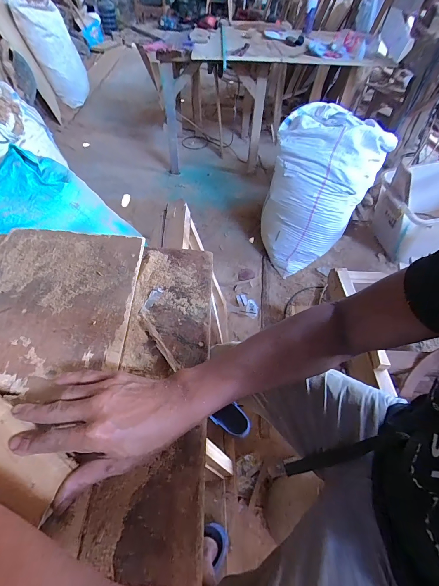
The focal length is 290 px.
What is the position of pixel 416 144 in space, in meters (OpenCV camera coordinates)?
(1.145, -0.858, 1.689)

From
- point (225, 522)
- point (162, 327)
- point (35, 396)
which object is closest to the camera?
point (35, 396)

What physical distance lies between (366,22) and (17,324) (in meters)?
2.12

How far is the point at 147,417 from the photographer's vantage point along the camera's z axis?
28.7cm

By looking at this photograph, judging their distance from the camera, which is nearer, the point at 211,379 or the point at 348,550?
the point at 211,379

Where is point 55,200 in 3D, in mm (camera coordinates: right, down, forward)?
(-623, -350, 1107)

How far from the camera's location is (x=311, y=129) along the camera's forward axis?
118.8 centimetres

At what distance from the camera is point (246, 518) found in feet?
3.02

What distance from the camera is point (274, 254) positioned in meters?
1.58

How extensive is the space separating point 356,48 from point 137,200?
1.46 m

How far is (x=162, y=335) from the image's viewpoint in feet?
1.39

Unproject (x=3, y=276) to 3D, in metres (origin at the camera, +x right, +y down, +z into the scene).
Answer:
(-0.336, -0.025, 0.453)

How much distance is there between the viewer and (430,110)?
4.892ft

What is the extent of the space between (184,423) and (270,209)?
1355 mm

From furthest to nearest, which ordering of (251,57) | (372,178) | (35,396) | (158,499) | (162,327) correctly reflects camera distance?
(251,57)
(372,178)
(162,327)
(35,396)
(158,499)

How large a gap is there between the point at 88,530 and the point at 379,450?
41.0 centimetres

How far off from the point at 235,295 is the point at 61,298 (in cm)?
114.0

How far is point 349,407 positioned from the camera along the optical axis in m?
0.57

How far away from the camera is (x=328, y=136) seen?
3.820 ft

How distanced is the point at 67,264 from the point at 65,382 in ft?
0.76

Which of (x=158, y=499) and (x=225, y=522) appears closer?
(x=158, y=499)

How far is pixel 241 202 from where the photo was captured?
1865 millimetres

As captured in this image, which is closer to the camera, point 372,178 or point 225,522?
point 225,522
